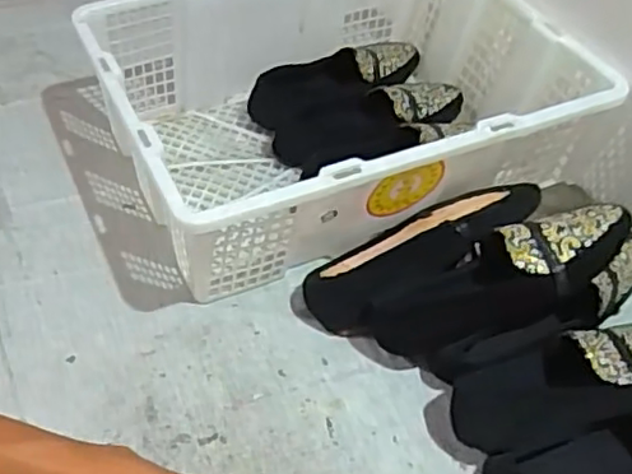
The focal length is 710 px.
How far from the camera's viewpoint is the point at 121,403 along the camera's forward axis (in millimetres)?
637

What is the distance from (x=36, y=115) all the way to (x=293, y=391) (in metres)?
0.49

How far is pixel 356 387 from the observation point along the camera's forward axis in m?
0.69

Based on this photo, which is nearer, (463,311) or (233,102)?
(463,311)

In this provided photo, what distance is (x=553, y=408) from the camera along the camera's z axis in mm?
649

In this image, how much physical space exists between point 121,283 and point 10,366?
0.468 feet

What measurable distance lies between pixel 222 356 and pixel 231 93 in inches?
15.42

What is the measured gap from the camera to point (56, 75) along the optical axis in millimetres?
920

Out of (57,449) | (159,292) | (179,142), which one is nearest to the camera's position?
(57,449)

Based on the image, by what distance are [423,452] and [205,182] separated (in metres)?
0.38

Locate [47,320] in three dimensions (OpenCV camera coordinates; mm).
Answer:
(-267, 83, 674)

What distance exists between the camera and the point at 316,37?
97.1 cm

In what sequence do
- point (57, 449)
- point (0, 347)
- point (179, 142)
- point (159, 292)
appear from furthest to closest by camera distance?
point (179, 142) → point (159, 292) → point (0, 347) → point (57, 449)

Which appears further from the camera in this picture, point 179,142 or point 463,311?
point 179,142

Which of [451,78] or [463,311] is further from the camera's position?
[451,78]

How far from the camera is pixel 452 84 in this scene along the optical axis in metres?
0.94

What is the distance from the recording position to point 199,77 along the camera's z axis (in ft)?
2.93

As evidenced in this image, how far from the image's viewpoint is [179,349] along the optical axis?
2.238ft

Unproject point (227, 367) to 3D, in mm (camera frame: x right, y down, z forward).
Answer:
(-87, 125, 680)

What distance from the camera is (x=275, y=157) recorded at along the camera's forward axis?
878 mm

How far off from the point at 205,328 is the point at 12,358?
0.19m

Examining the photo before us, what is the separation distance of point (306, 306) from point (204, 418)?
6.27 inches

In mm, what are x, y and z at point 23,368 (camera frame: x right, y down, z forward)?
(-275, 125, 635)
